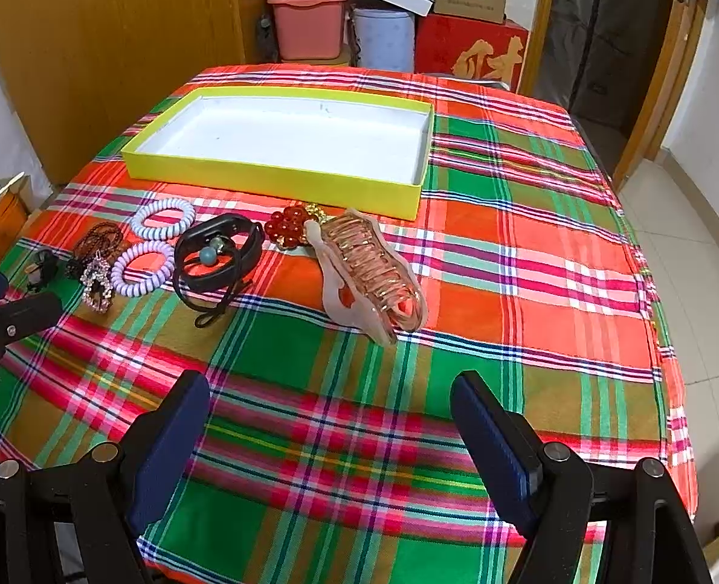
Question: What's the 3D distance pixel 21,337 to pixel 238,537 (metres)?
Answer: 0.143 meters

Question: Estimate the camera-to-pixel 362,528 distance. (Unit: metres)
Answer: 0.153 meters

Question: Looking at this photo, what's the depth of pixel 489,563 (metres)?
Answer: 0.140 meters

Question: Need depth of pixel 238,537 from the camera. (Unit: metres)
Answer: 0.144 meters

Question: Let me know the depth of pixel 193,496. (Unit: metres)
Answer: 0.154 meters

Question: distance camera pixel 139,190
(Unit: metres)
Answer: 0.295 meters

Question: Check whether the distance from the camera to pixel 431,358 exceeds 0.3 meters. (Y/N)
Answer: N

